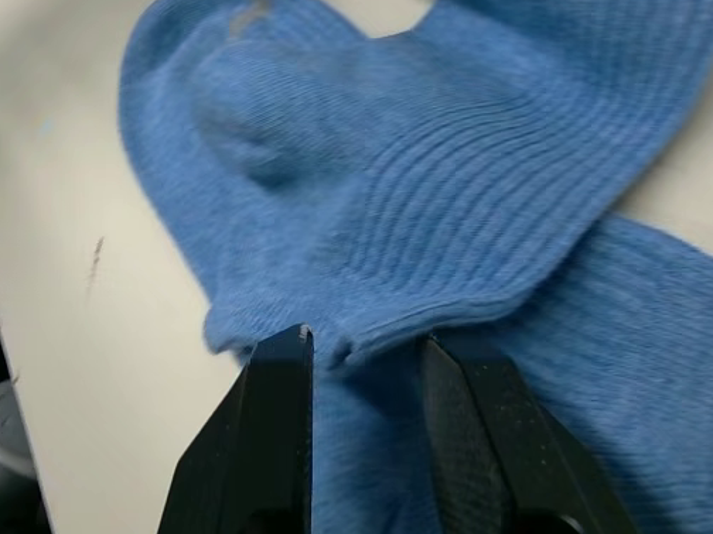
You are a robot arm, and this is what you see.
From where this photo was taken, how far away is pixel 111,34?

I'd say 8.6 in.

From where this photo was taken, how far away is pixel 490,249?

I'd say 3.8 in.

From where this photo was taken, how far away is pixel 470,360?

I'd say 3.1 in.

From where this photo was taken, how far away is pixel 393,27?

I'd say 6.0 in.

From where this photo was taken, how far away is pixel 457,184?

I'd say 4.0 in.

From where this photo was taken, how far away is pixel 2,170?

I'd say 8.4 in.

